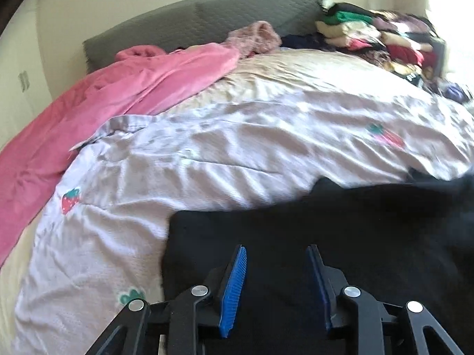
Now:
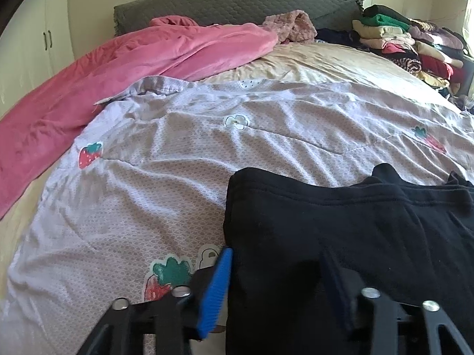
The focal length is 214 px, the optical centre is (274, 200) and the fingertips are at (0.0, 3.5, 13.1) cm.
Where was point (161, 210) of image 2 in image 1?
[123, 250]
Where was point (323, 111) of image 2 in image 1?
[265, 131]
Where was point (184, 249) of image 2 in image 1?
[141, 282]
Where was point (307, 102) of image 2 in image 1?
[250, 124]
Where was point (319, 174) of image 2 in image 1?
[254, 198]
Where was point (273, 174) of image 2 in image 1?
[198, 211]
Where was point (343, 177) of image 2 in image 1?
[280, 196]
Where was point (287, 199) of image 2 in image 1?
[208, 231]
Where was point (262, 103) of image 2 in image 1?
[208, 133]
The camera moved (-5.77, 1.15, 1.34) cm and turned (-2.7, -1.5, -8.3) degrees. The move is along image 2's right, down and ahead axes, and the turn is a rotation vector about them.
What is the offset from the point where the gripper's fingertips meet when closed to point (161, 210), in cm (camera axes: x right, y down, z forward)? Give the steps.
Match in image 1: (123, 250)
Lens distortion: too large to triangulate
Depth by eye: about 17.1 cm
Right of the camera: about -10.0 cm
Down from the camera: about 1.0 cm
Offset = (right, down, depth) - fingertips = (-10.0, 1.0, 17.1) - (0.0, 3.5, 13.1) = (-10.0, -2.5, 4.0) cm
Would closing now pinch that exact spot? no
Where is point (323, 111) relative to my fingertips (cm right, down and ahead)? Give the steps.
Match in image 1: (265, 131)
Lens distortion: too large to triangulate
Depth by eye: about 27.1 cm
Right of the camera: about 6.8 cm
Down from the camera: about -12.2 cm
Offset = (right, down, depth) - fingertips = (6.8, -12.2, 27.1) - (0.0, 3.5, 13.1) = (6.8, -15.7, 14.0) cm
Would closing now pinch that exact spot? no
